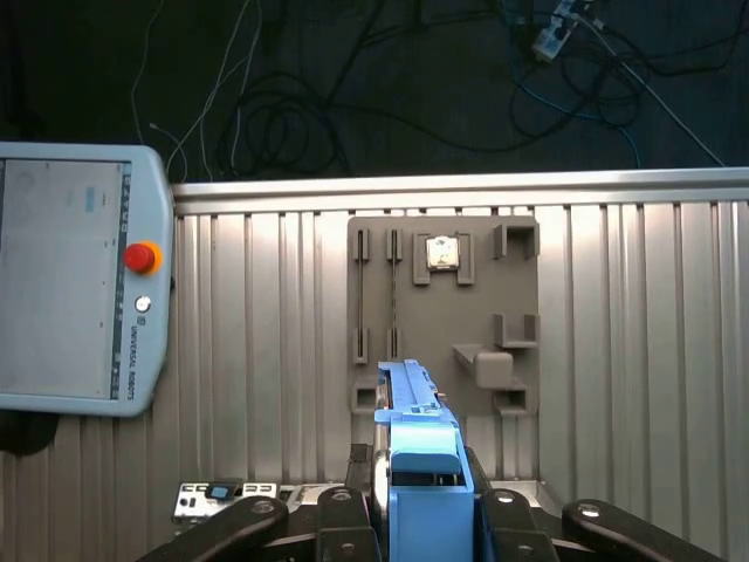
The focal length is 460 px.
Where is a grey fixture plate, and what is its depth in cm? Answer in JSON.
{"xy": [445, 316], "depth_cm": 50.7}
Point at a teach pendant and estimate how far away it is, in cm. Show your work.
Pixel: (70, 282)
Opposite edges: (87, 144), (87, 413)
Apparent size = 413 − 144 = 269 px
True size ≈ 29.6 cm
Distance = focal length × true size / apparent size = 460 × 29.6 / 269 = 50.6 cm
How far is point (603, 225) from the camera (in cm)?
51.0
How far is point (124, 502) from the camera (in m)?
0.529
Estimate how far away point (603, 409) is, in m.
0.504
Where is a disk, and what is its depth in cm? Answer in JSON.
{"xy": [423, 452], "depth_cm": 11.4}
